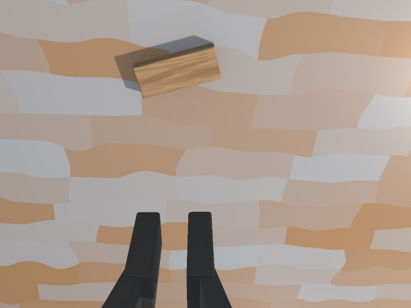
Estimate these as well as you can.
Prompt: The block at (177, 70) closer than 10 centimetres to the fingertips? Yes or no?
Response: No.

